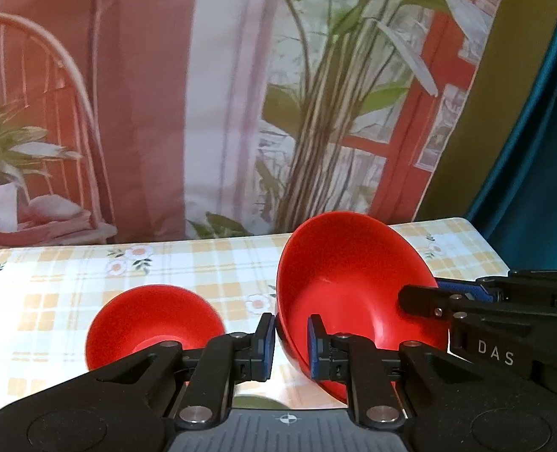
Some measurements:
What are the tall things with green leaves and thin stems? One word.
plants

Compared with point x=65, y=351, is the checked tablecloth at x=41, y=298 farther from the camera?
yes

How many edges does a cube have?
twelve edges

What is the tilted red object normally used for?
holding food or drink

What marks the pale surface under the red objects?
It has small flower-like motifs on a pale background.

